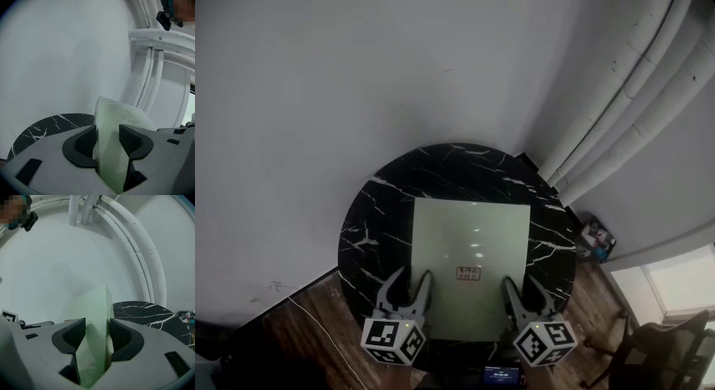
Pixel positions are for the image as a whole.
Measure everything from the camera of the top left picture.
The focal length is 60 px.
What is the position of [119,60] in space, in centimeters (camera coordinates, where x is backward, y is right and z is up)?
(-61.3, 26.2, 46.0)

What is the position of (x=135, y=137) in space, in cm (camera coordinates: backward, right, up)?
(-5.0, 4.3, -4.8)

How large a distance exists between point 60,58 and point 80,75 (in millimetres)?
174

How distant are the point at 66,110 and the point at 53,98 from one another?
137 mm

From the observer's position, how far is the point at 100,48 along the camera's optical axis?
0.407 metres

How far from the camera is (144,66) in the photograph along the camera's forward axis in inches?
23.47

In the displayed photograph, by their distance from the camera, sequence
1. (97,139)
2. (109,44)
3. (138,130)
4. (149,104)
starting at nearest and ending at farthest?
(138,130) → (97,139) → (109,44) → (149,104)

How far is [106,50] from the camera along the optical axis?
1.479 ft

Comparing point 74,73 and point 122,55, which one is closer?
point 74,73

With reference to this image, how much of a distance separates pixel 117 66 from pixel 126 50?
0.339 metres

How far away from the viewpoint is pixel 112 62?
1.802 feet

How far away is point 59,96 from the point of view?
1.194 feet

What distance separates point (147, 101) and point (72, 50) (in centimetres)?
89.9

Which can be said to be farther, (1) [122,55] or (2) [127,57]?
(2) [127,57]

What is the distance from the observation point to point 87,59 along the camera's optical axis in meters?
0.393

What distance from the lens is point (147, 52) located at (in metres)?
0.560

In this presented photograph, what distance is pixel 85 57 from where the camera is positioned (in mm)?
377
